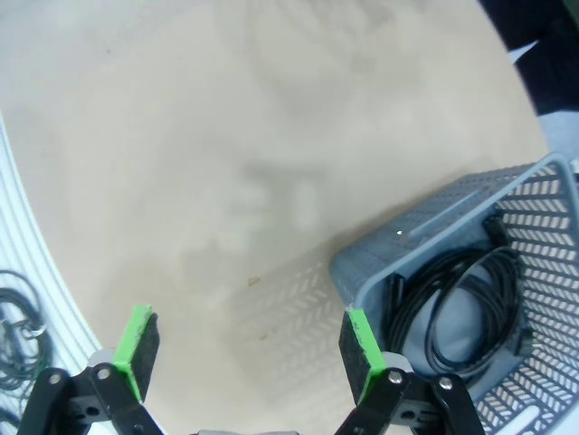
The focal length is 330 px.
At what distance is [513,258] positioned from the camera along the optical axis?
0.307 m

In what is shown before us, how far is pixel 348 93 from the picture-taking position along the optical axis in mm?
304

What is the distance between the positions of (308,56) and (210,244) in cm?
20.7

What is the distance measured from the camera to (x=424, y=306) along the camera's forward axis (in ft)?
1.079

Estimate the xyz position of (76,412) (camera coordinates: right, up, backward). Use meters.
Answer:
(-0.067, -0.059, -0.075)

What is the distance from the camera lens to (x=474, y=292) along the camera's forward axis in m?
0.312

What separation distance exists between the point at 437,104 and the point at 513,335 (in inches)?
11.53

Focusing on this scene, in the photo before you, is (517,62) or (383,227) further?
(517,62)

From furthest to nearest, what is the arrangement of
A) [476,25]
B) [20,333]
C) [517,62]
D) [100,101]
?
[517,62] → [20,333] → [476,25] → [100,101]

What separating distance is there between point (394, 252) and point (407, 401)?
14.0cm

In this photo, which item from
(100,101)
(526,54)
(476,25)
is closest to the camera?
(100,101)

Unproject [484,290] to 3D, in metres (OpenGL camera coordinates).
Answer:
(0.212, -0.071, -0.311)

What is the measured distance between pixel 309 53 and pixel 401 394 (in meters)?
0.308

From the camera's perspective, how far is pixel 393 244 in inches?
9.23

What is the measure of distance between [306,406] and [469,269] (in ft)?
0.741

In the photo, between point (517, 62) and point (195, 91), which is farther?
point (517, 62)

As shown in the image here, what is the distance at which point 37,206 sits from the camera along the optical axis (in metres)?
0.284

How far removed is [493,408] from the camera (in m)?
0.317

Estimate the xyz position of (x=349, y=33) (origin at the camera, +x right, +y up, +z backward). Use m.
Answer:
(0.062, 0.199, -0.298)

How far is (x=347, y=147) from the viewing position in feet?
1.013

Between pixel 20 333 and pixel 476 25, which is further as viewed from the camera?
pixel 20 333

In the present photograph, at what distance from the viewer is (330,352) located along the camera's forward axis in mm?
326

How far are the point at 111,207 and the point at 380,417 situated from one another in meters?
0.305
